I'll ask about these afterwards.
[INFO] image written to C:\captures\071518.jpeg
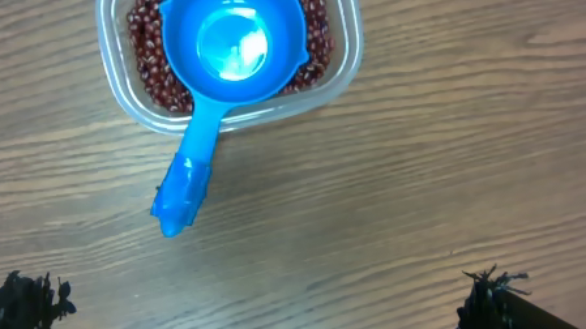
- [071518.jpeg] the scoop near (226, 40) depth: 0.29 metres
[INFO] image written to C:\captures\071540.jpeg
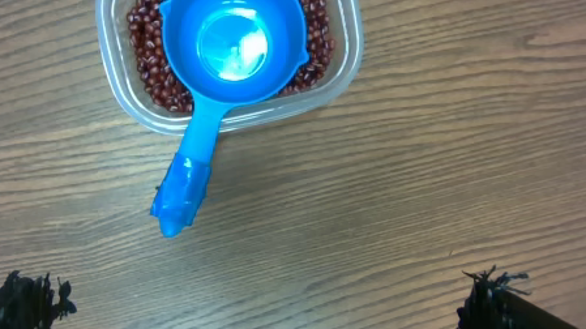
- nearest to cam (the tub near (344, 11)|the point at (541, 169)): the tub near (344, 11)
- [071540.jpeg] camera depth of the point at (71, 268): 0.32 metres
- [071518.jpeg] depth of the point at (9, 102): 0.30 metres
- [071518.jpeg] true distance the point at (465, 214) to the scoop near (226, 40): 0.25 metres
